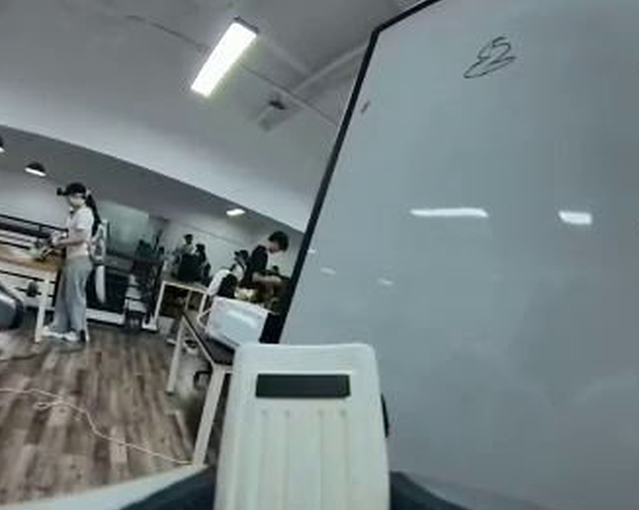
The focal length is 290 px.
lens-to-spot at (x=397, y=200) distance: 0.35 metres
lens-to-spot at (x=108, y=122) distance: 3.40 metres
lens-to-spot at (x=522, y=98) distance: 0.26 metres
